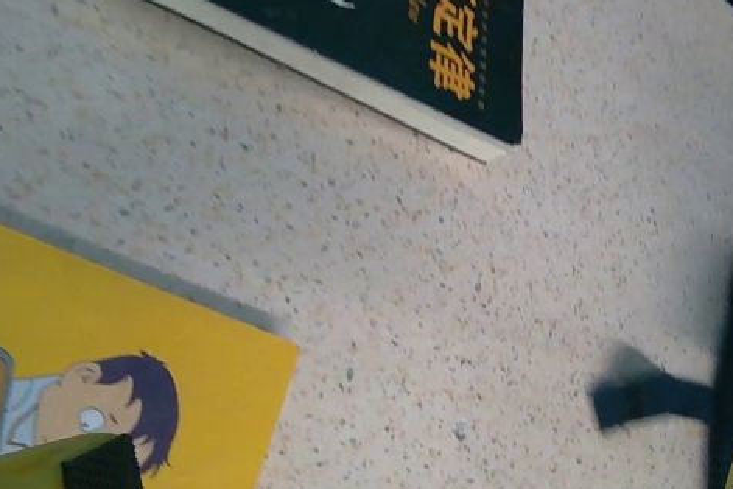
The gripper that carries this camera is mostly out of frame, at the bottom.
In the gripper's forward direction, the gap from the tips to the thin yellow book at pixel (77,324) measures 89 millimetres.
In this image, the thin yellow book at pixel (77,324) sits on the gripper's left.
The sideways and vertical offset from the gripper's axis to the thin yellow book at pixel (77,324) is 112 millimetres left and 36 millimetres down.
